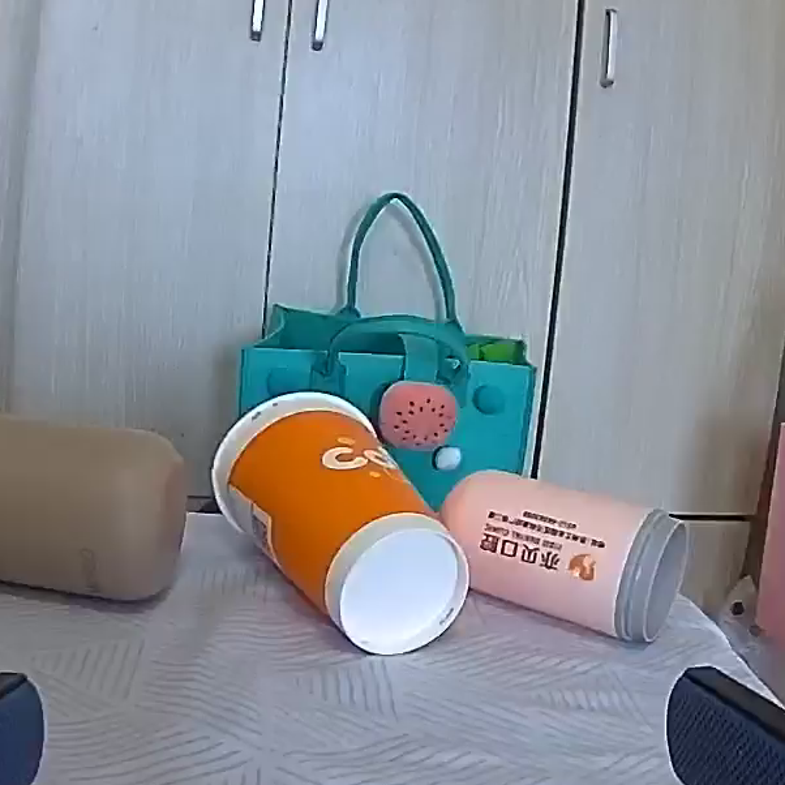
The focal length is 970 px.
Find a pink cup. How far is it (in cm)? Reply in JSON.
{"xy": [567, 550], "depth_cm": 42.8}
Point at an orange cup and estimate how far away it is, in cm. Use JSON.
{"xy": [342, 524], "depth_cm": 39.8}
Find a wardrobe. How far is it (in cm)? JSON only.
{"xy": [404, 74], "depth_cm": 107.8}
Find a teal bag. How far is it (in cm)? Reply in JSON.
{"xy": [376, 377], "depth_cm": 96.0}
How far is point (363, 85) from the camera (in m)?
1.075
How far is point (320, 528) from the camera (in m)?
0.407
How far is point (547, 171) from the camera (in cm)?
113.0
